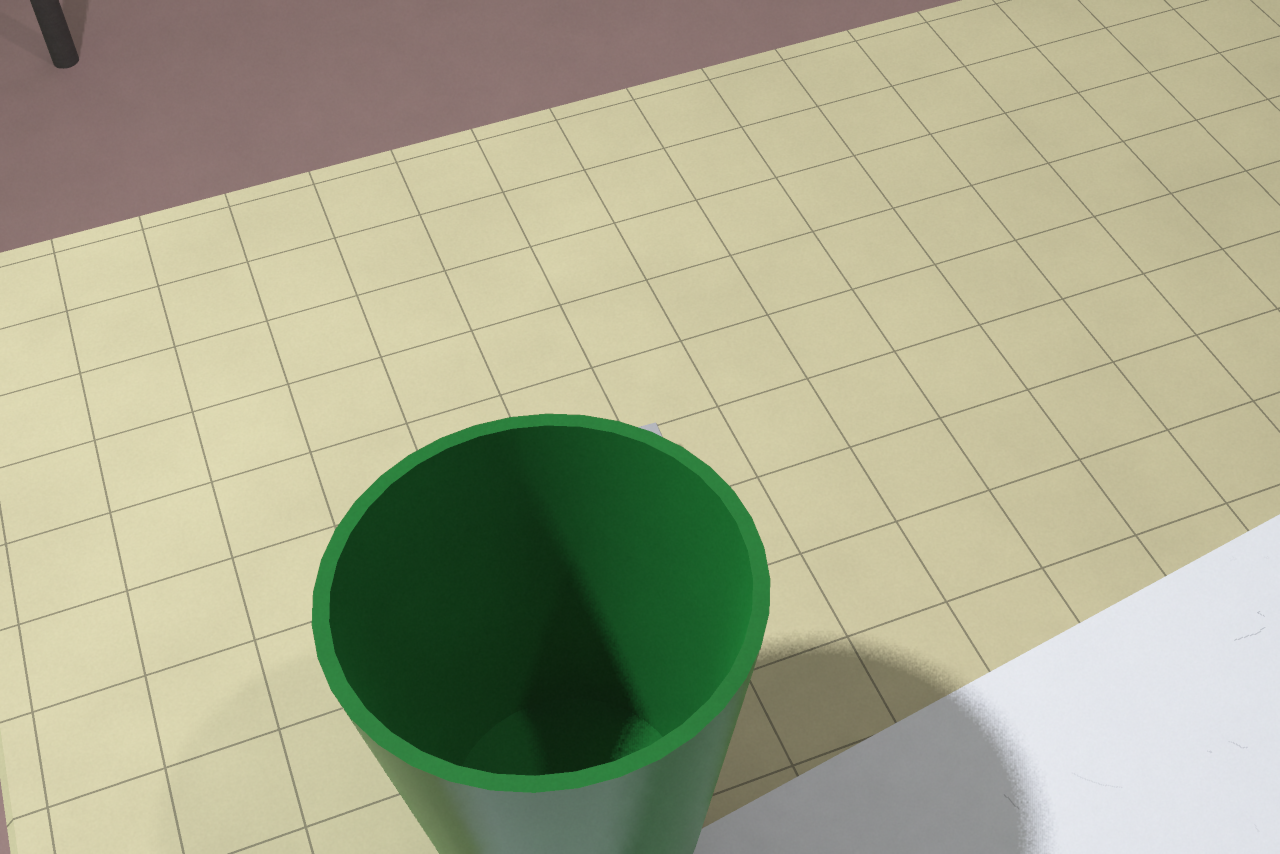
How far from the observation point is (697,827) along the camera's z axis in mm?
314

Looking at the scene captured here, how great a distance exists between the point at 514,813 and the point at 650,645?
7.7 cm

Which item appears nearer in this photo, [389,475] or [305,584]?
[389,475]

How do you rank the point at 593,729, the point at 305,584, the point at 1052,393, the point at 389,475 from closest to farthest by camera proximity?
the point at 389,475
the point at 593,729
the point at 305,584
the point at 1052,393

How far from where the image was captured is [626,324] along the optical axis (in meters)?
0.438

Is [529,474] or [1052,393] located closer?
[529,474]

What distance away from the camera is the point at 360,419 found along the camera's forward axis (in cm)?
41.8

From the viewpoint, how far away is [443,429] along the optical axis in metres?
0.415

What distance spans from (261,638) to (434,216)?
0.147 metres

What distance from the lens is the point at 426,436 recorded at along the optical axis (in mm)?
414

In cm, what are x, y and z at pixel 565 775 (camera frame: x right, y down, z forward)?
(-1.2, 5.5, 25.6)

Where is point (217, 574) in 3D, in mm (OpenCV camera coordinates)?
(-101, 35, 387)

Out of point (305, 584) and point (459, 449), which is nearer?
point (459, 449)

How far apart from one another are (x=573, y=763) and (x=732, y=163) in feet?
0.676

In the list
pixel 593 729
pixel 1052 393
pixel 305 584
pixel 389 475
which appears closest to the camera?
pixel 389 475

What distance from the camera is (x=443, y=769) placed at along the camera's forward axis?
25.7cm

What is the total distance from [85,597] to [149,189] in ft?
4.337

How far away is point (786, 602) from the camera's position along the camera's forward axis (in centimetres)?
37.7

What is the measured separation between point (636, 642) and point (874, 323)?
138 millimetres

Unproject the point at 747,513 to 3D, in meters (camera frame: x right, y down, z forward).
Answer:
(0.019, 0.015, 0.289)

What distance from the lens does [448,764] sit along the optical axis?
258 millimetres

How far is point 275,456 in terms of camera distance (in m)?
0.411

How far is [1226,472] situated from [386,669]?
8.52 inches
